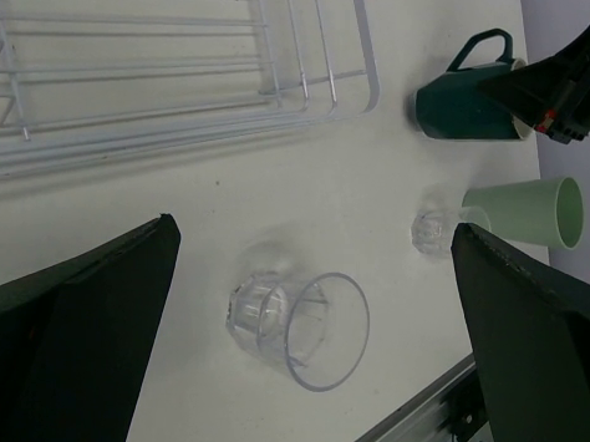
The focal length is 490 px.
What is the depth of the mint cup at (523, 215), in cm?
58.1
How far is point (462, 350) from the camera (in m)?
0.627
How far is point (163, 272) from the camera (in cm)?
14.0
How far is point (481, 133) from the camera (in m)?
0.509
